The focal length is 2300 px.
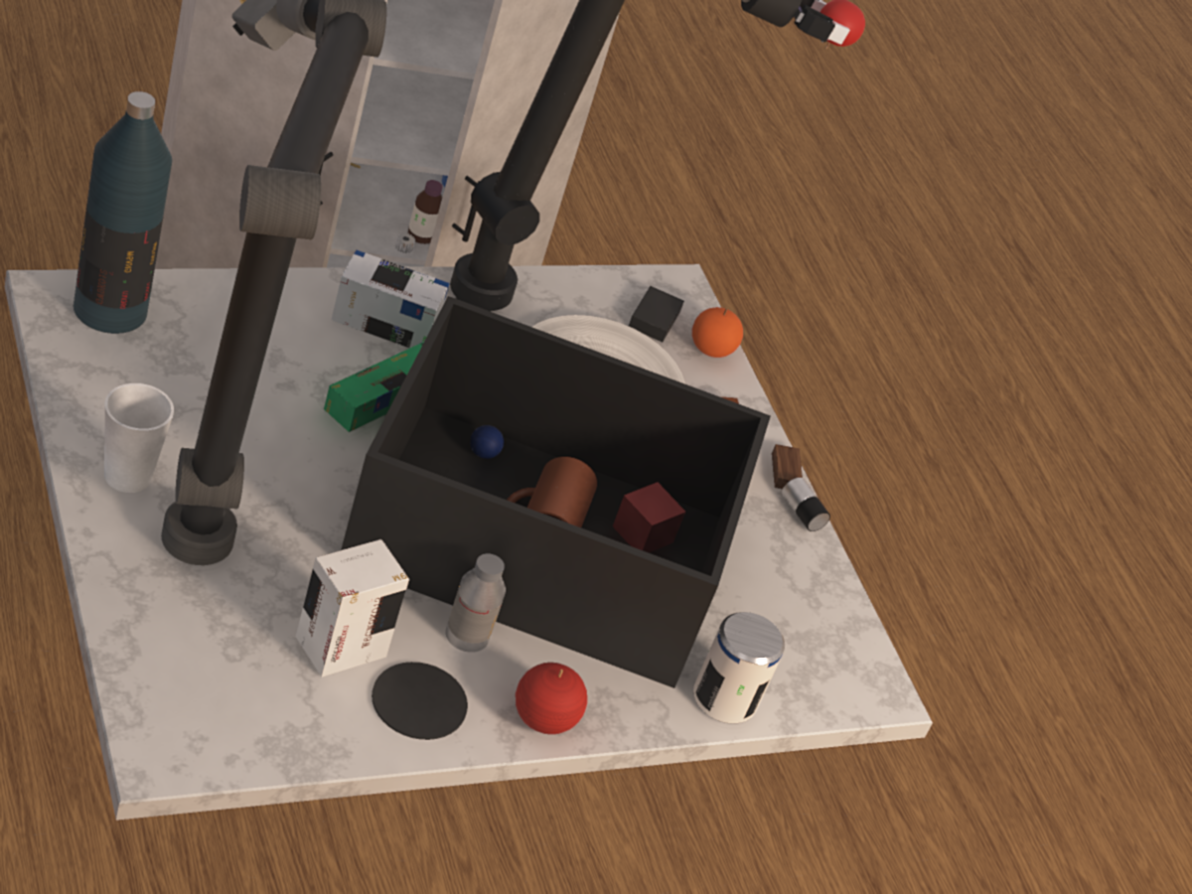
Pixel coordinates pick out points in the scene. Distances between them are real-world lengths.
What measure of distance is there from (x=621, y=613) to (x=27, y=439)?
1614 mm

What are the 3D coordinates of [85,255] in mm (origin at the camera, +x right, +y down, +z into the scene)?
(-593, -222, 2672)

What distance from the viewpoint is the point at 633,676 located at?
2546 millimetres

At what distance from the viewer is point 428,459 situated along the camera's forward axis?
271.0 centimetres

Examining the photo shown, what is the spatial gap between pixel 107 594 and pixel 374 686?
0.985ft

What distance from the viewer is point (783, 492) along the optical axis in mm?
2810

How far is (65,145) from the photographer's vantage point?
4.354m

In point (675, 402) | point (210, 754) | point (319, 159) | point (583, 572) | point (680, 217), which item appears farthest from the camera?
point (680, 217)

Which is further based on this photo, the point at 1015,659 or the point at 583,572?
the point at 1015,659

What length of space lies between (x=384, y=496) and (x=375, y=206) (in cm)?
171.5

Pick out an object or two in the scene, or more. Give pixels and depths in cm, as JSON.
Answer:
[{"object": "ball", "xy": [487, 441], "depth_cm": 270.8}, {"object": "coaster", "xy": [419, 700], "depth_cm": 243.8}]

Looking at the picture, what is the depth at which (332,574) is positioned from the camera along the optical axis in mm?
2368

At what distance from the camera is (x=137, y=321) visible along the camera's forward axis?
2.740 m

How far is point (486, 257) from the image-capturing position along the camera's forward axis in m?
2.898

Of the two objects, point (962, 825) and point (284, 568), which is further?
point (962, 825)

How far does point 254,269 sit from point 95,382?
592 mm

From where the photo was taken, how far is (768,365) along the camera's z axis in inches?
173.90

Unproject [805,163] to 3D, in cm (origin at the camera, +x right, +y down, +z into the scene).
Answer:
(45.1, -61.1, 495.0)
